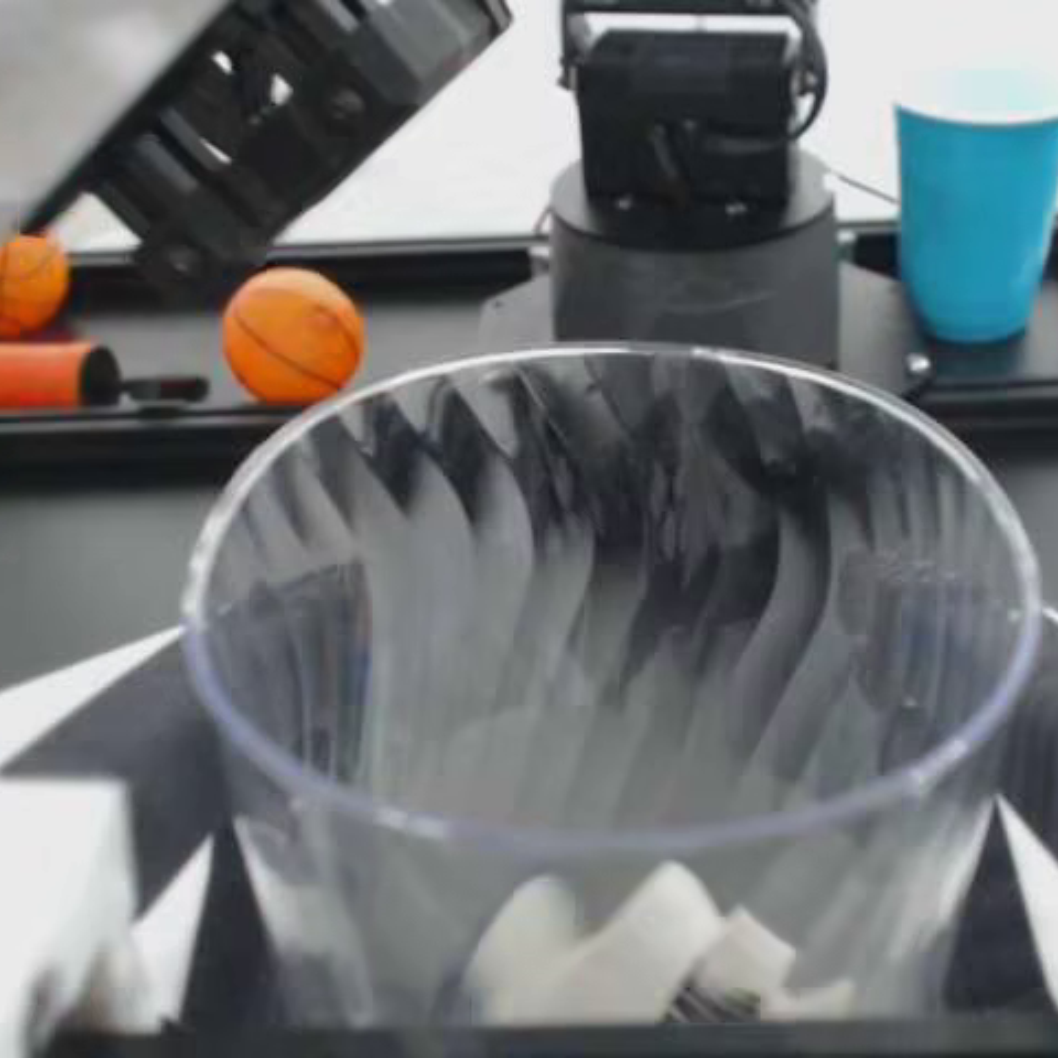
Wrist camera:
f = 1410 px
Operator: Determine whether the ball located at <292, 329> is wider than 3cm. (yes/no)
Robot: Yes.
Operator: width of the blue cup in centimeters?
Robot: 6.7
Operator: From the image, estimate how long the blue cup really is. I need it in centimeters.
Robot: 12.3
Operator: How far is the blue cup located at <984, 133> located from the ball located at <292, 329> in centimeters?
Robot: 31.3
